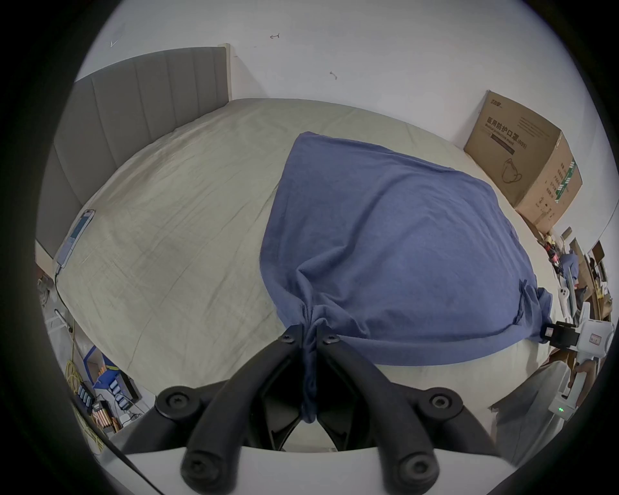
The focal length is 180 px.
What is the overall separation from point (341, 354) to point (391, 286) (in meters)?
0.136

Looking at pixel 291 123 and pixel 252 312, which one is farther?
pixel 291 123

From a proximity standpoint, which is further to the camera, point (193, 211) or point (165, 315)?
point (193, 211)

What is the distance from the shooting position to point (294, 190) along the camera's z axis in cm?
26.7

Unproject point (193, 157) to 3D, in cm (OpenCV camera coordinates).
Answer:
(-26.0, -20.3, 32.1)

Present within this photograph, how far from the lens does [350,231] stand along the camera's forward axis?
0.743 feet

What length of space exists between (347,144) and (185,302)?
0.447 meters

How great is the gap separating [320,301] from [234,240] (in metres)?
0.122

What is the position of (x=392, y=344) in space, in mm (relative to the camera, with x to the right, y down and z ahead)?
(75, 87, 140)

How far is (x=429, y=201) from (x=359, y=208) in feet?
0.561

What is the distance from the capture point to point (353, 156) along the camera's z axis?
36.1 cm

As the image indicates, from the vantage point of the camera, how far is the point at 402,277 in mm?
195

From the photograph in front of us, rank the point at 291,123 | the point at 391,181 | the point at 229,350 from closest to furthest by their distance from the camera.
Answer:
the point at 229,350 < the point at 391,181 < the point at 291,123

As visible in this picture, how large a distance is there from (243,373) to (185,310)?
0.129 metres

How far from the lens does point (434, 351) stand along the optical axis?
5.48 inches

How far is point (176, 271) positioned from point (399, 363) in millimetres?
248

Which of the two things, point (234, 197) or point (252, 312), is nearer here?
point (252, 312)

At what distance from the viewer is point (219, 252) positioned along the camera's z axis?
0.624ft

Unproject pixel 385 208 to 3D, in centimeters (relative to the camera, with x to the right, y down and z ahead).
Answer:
(11.8, -6.3, 26.7)

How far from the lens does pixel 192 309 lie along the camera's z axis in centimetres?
14.8

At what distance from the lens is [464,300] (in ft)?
0.587

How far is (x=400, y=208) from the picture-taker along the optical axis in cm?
27.3

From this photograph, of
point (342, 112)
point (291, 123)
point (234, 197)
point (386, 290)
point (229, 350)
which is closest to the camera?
point (229, 350)
